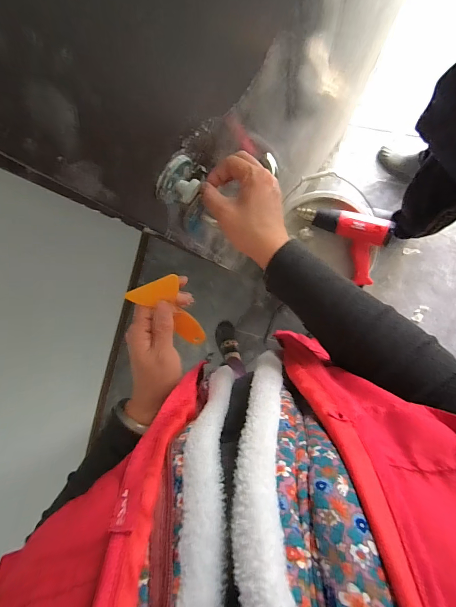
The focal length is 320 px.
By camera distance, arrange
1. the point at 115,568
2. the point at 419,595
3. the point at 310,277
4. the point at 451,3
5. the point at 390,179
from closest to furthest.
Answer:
the point at 419,595 < the point at 115,568 < the point at 310,277 < the point at 451,3 < the point at 390,179

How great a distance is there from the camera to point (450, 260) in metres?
1.428

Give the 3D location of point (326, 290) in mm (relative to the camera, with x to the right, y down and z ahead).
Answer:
(97, -13, 317)

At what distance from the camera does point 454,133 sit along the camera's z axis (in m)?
0.565

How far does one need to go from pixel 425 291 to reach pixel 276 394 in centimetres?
148.3

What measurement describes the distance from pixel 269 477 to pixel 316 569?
4.5cm

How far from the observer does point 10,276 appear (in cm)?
63.3

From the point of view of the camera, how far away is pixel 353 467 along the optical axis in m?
0.184

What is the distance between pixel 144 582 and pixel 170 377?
194 millimetres

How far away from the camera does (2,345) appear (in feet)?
1.999

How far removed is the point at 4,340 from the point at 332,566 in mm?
669

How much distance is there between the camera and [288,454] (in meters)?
0.199

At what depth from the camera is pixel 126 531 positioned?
0.588 ft

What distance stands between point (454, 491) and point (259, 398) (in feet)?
0.430

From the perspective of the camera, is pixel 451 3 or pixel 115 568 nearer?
pixel 115 568

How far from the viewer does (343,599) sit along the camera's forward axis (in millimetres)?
138

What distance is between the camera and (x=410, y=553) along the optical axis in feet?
0.481

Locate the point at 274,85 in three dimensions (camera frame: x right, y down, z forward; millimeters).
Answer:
(164, -763, 1119)

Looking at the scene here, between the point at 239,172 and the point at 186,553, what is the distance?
331 millimetres

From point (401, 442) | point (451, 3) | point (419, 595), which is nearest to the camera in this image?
point (419, 595)

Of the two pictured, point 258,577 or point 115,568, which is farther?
point 115,568

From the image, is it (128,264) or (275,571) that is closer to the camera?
(275,571)

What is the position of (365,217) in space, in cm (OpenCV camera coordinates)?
(42.2, -26.6, 98.4)
